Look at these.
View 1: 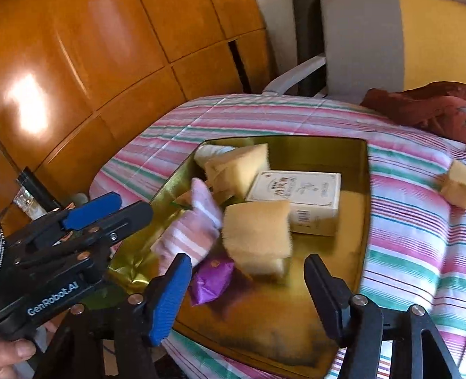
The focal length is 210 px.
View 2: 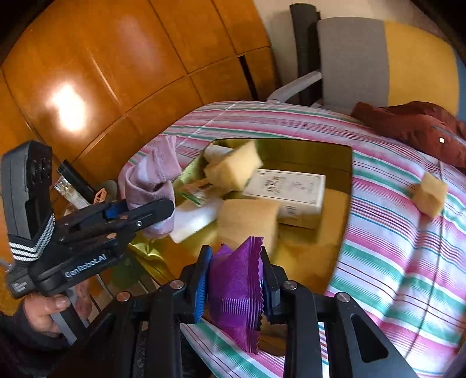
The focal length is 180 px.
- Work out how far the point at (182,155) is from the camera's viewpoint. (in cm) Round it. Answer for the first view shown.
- 43 cm
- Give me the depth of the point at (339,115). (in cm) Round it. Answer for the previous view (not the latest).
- 37 cm
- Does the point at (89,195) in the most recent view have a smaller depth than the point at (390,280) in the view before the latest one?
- No
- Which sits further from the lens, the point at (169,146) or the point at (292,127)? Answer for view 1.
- The point at (169,146)
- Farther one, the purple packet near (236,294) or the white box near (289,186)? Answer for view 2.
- The white box
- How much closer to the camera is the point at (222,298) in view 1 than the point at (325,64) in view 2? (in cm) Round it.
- 39 cm
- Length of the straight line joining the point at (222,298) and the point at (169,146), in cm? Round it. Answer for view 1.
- 39 cm
